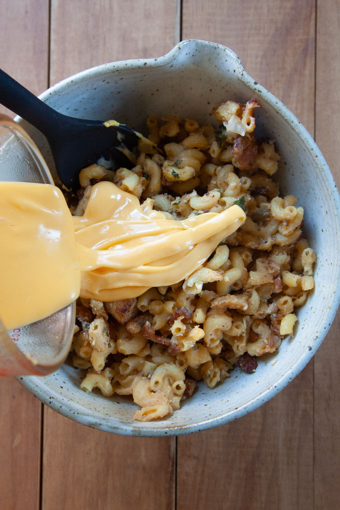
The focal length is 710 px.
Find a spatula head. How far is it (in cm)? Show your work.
Pixel: (91, 148)
Edges: (53, 159), (138, 134)
Span in the image = √((138 − 53)² + (159 − 134)²) = 89 px
Physical span ≈ 5.8 cm
Depth = focal length × physical span ÷ span in the image = 710 × 5.8 ÷ 89 = 46.3 cm
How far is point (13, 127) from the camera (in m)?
0.433
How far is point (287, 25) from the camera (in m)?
0.523
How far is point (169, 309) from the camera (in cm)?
45.2
